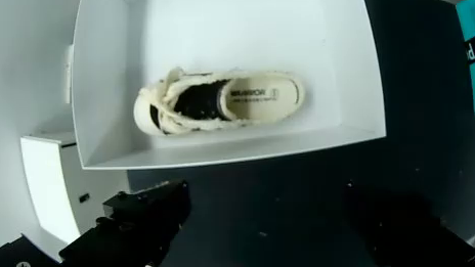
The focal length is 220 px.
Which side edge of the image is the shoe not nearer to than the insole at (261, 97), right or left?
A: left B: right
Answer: B
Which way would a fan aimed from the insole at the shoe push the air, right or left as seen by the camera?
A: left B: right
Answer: A
